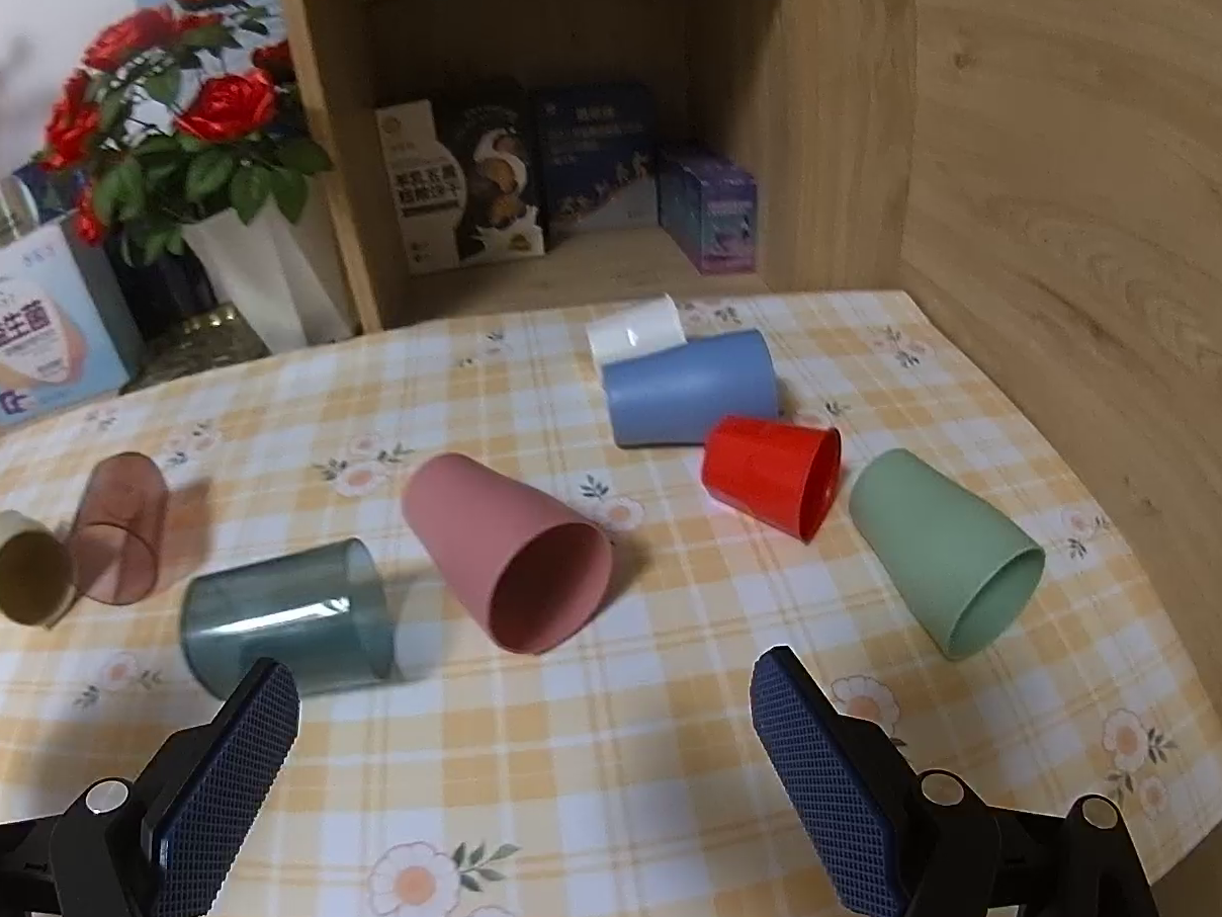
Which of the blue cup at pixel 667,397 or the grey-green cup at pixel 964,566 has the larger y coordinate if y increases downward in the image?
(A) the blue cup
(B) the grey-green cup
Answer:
B
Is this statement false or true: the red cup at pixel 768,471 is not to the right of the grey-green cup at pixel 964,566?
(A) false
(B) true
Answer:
B
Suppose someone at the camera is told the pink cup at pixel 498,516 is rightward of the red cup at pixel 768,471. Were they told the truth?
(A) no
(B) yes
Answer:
A
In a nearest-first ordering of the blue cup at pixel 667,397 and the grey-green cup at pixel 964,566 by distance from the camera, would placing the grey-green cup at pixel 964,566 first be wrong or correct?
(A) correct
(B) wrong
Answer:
A
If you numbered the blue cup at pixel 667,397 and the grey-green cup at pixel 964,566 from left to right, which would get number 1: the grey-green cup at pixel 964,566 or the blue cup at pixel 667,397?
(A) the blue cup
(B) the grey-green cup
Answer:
A
